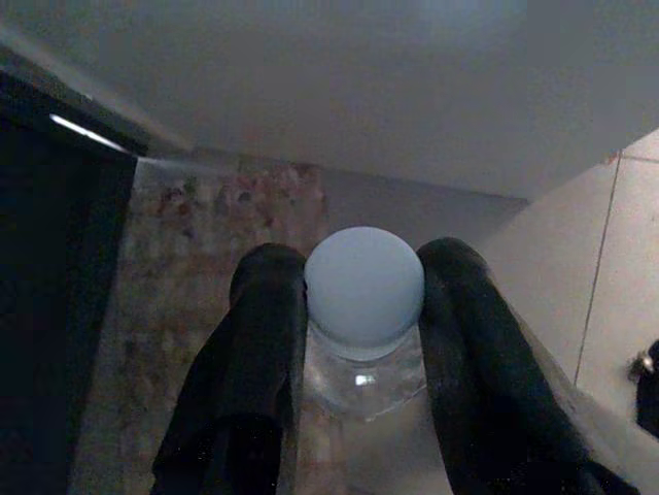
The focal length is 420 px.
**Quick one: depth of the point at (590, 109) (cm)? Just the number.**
29.8

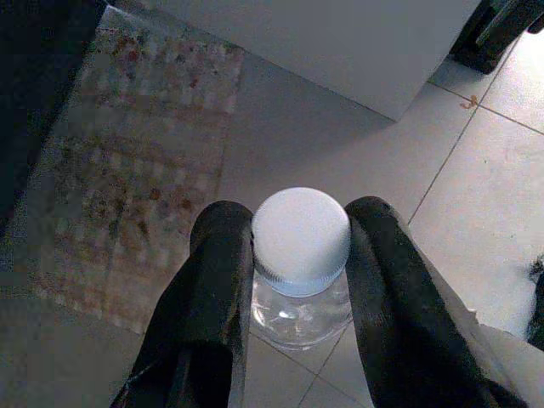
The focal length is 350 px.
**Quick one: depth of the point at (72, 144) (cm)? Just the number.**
73.9

